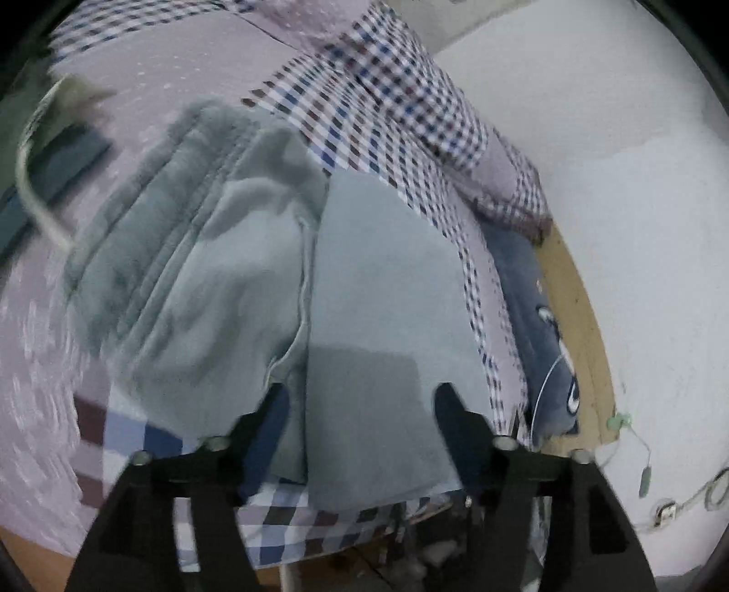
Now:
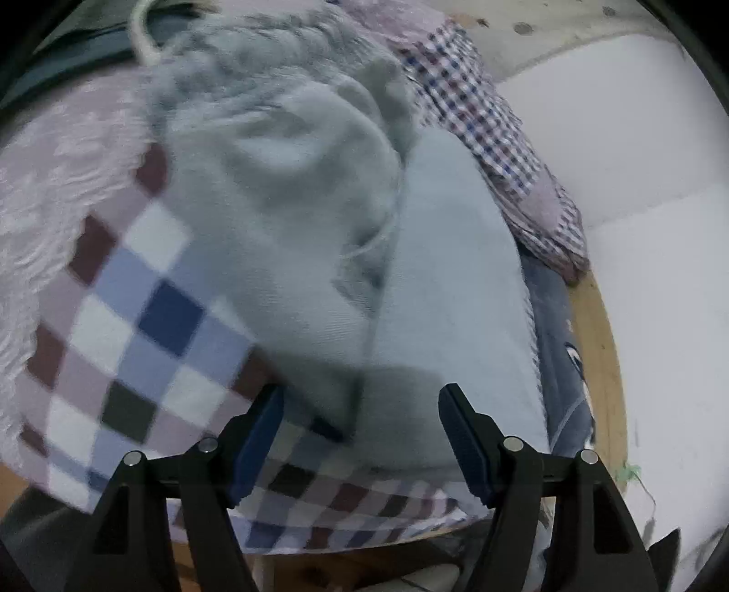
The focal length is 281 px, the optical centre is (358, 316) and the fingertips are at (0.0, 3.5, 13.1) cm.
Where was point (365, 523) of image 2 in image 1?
[348, 529]
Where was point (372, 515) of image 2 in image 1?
[351, 523]
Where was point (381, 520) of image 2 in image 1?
[361, 524]
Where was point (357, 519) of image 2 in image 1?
[340, 527]
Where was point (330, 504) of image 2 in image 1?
[314, 523]
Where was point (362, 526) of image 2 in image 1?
[347, 531]
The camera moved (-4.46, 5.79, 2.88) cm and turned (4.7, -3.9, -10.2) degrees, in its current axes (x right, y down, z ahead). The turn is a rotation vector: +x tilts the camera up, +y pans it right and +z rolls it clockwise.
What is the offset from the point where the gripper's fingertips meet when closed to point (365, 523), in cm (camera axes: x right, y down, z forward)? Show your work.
Match in image 1: (348, 529)
Lens distortion: too large to triangulate
Depth: about 15.6 cm
Right of the camera: about 0.5 cm
Down from the camera: about 14.3 cm
From the fingertips = (right, down, depth) - fingertips = (0.5, 14.3, 15.6) - (0.0, 3.5, 13.1) = (0.5, 10.8, 2.5) cm
Between the fingers? no
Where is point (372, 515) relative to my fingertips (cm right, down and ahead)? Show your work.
Match in image 1: (351, 523)
Lens distortion: too large to triangulate
Depth: about 15.7 cm
Right of the camera: about 0.9 cm
Down from the camera: about 13.5 cm
From the fingertips = (right, down, depth) - fingertips = (0.9, 13.5, 15.7) - (0.0, 3.5, 13.1) = (0.9, 10.0, 2.6) cm
Between the fingers? no
